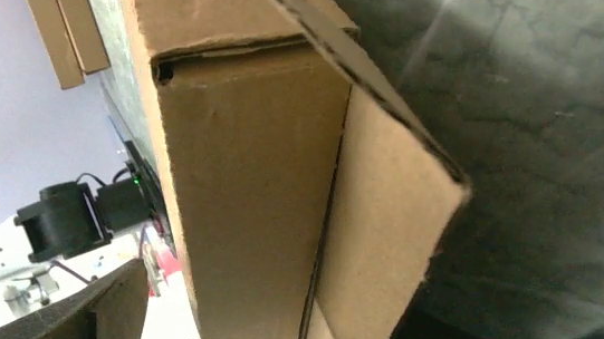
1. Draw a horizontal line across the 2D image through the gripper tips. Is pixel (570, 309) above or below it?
below
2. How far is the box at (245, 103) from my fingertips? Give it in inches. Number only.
3.5
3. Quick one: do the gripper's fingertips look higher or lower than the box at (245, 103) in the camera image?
lower
